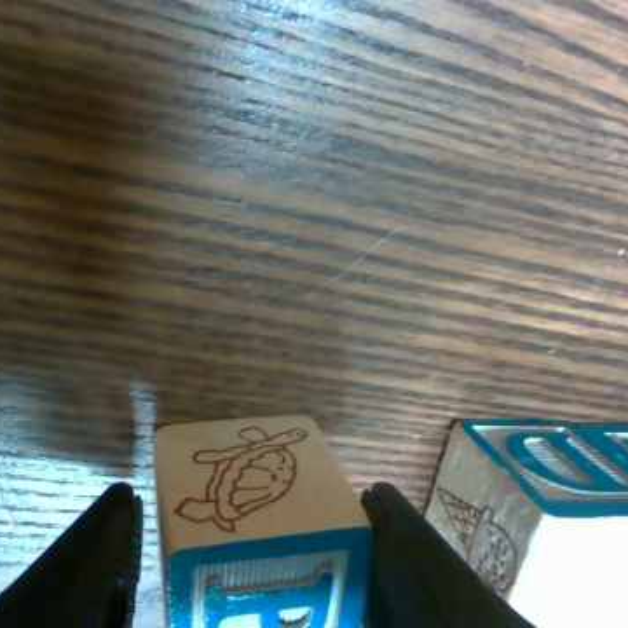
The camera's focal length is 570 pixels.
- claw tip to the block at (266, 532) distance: 20 mm.
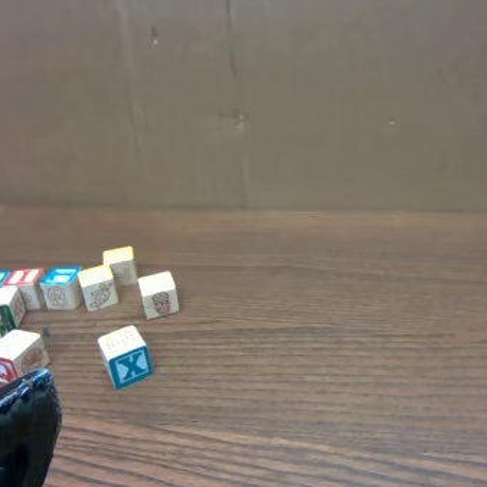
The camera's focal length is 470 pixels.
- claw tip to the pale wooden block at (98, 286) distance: 390 mm.
